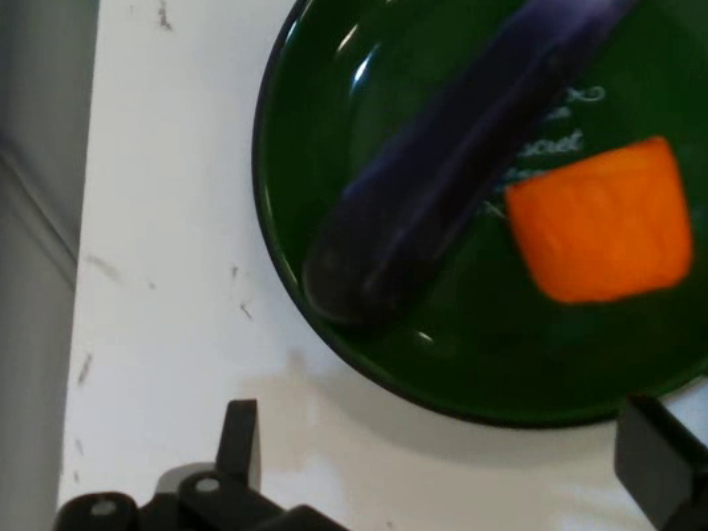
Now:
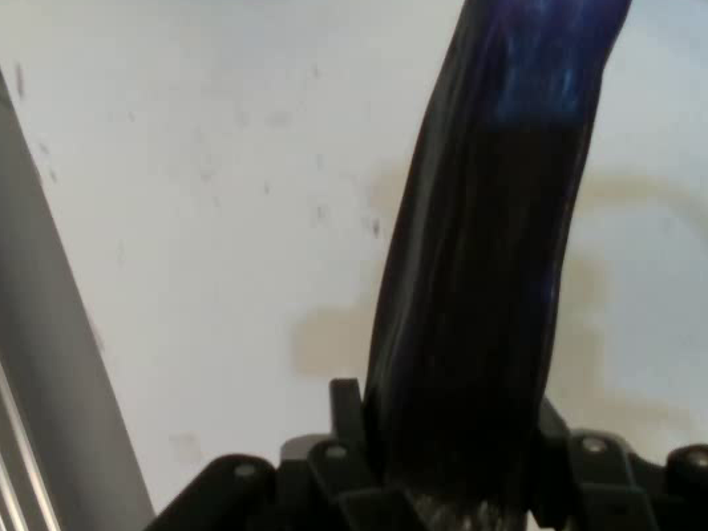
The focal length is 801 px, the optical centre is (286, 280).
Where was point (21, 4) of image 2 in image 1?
[120, 306]
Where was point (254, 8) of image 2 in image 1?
[350, 433]
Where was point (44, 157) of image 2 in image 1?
[74, 455]
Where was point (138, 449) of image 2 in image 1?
out of view
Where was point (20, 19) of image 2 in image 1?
[112, 318]
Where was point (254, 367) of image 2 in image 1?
out of view
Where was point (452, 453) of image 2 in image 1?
out of view
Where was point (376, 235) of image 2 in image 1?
out of view
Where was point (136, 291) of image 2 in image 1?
out of view
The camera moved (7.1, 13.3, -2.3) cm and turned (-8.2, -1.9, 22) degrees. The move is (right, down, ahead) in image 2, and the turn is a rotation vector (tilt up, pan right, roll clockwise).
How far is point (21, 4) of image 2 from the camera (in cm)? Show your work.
Same point in image 1: (120, 306)
Lens distortion: small
Without the rotation = (120, 306) rotated by (8.2, 1.9, -22) degrees = (147, 249)
Shift in y = 249 - 4 = 245 px
Pixels from centre = 249 - 280 = -31 px
Depth = (focal length × move down - pixels from centre × move ahead) / shift = (801 × 13.3 - (-31) × (-2.3)) / 245 = (10653.3 - 71.3) / 245 = 10582 / 245 = 43.2 cm
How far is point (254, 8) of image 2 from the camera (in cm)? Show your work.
Same point in image 1: (350, 433)
Lens distortion: small
Without the rotation = (350, 433) rotated by (8.2, 1.9, -22) degrees = (406, 280)
Shift in y = 280 - 8 = 272 px
Pixels from centre = 280 - 280 = 0 px
Depth = (focal length × move down - pixels from centre × move ahead) / shift = (801 × 13.3 - 0 × (-2.3)) / 272 = (10653.3 - 0) / 272 = 10653.3 / 272 = 39.2 cm
